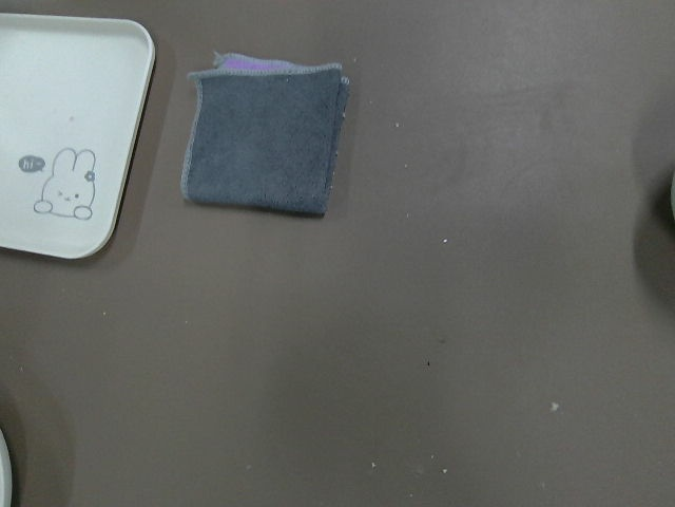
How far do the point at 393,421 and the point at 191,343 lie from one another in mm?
171

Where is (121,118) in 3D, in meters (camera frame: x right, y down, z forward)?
(-0.194, -0.119, 0.436)

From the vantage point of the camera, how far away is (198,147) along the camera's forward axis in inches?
16.07

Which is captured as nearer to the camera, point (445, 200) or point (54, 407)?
point (445, 200)

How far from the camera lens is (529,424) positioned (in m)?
0.340

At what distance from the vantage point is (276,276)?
0.390m

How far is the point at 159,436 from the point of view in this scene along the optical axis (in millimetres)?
385

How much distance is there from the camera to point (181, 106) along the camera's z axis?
43.1 cm

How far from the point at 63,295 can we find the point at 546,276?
0.394 m

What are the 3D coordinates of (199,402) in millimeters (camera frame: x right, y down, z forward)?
(-109, 119, 384)

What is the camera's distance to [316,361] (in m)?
0.373

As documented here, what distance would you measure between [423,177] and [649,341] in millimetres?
195

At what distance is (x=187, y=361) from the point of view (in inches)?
15.40

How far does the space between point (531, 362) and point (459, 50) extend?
249mm

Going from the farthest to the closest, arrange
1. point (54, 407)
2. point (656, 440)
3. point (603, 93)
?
point (54, 407), point (603, 93), point (656, 440)

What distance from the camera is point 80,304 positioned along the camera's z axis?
41.6cm

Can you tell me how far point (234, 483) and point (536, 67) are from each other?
0.396 meters

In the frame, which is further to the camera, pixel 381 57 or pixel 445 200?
pixel 381 57

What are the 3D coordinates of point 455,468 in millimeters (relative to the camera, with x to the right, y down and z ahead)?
(82, 152, 343)

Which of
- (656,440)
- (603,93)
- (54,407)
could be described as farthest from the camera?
(54,407)

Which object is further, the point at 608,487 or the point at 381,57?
the point at 381,57

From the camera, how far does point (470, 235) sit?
1.207 feet

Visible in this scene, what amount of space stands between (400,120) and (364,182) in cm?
5.8
